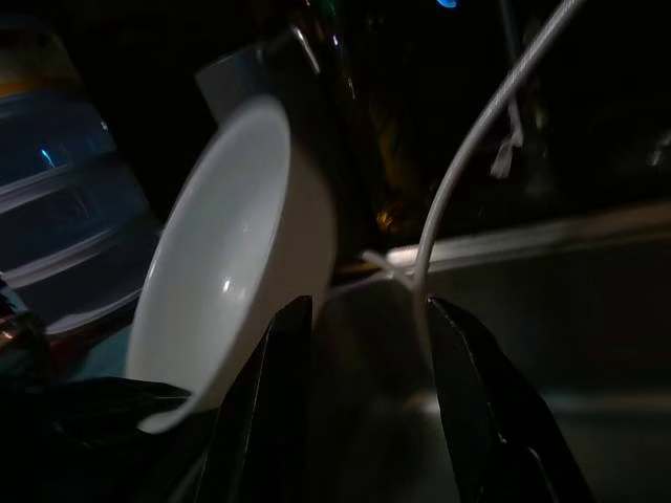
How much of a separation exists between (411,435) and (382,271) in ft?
0.625

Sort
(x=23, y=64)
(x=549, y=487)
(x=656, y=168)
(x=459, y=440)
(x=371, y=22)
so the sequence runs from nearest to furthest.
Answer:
(x=549, y=487)
(x=459, y=440)
(x=656, y=168)
(x=371, y=22)
(x=23, y=64)

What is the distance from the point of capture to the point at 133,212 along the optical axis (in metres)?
0.636

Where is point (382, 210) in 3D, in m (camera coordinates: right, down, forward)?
(0.055, -0.038, 0.483)

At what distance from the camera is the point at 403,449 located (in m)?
0.469

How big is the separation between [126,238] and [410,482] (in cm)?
49.3

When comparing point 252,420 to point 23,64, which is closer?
point 252,420

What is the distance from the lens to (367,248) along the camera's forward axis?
48.5cm

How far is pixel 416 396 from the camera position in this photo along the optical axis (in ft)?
1.639

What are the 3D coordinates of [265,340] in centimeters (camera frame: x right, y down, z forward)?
(-1.3, 1.9, 8.3)

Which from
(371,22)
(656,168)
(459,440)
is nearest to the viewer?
(459,440)

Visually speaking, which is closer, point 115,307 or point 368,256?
point 368,256

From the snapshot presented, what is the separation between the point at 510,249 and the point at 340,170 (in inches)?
7.47

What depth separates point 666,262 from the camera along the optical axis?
35.0 cm

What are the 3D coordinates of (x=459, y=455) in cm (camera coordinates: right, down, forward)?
(2.3, 3.9, 7.7)

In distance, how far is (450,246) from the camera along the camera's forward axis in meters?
0.441

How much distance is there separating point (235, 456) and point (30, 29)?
2.248ft

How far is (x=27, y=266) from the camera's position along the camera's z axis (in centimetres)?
53.3

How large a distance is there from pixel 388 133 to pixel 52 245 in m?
0.454

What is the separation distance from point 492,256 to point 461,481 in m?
0.365

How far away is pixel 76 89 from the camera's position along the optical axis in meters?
0.589

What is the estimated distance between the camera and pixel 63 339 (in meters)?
0.554

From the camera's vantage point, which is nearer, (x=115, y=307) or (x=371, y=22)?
(x=371, y=22)
